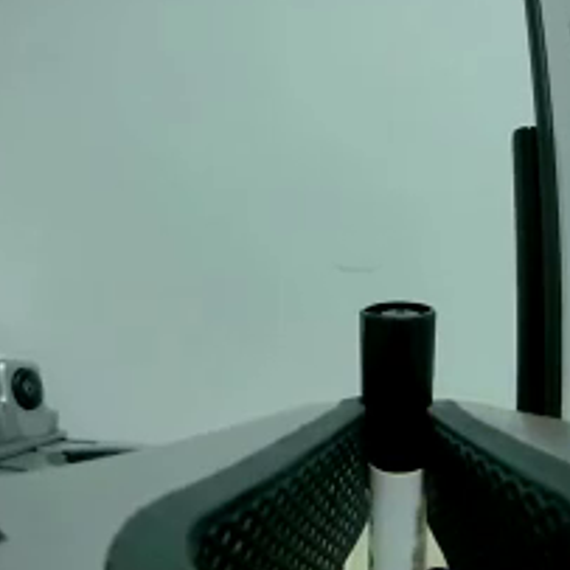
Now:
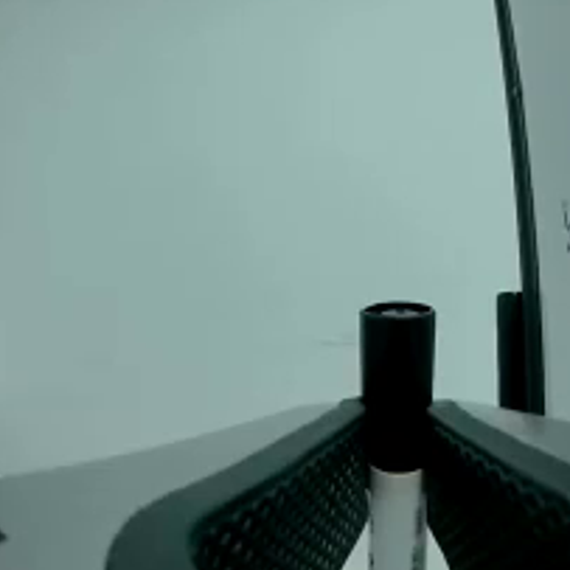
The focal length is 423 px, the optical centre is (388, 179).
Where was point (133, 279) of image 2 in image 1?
[155, 212]
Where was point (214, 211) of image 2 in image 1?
[234, 145]
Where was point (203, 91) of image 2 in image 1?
[221, 29]
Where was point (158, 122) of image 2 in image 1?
[177, 60]
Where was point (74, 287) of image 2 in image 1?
[98, 223]
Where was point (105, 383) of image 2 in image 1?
[129, 314]
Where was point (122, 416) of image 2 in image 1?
[145, 346]
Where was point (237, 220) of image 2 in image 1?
[256, 153]
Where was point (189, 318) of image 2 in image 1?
[210, 248]
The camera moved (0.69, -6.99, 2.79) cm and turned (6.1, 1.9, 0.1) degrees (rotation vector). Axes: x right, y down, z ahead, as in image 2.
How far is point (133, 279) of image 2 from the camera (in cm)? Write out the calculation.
Match in image 1: (155, 212)
Lens distortion: too large to triangulate
Depth by eye ≈ 118.4 cm
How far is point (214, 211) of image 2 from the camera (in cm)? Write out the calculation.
Match in image 1: (234, 145)
Lens distortion: too large to triangulate
Depth by eye ≈ 127.4 cm
